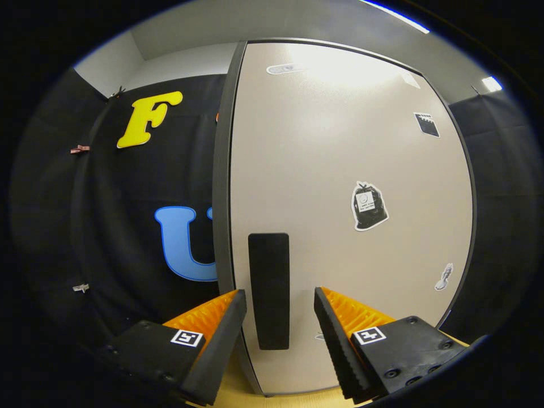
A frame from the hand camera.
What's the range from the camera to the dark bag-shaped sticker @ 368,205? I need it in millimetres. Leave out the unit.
163
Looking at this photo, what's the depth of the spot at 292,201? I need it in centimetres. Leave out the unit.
16.4
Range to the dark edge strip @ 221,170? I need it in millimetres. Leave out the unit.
164
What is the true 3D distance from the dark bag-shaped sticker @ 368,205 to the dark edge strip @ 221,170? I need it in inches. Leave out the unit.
5.7
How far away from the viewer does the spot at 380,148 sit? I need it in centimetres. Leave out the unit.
16.7
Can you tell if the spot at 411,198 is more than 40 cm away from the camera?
no
